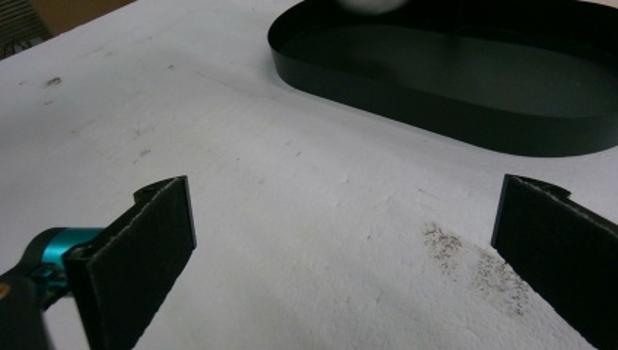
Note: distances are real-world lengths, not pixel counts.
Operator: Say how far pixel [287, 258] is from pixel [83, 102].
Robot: 12.0in.
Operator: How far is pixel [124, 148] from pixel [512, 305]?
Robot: 11.1in.
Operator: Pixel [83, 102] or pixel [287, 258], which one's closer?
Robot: Pixel [287, 258].
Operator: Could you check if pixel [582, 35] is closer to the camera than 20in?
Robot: Yes.
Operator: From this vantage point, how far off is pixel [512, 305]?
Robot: 5.3in.
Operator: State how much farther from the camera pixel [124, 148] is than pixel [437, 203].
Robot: 3.4in.
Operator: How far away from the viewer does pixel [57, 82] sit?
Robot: 15.0in.
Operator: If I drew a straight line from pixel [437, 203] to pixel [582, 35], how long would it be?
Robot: 8.0in.
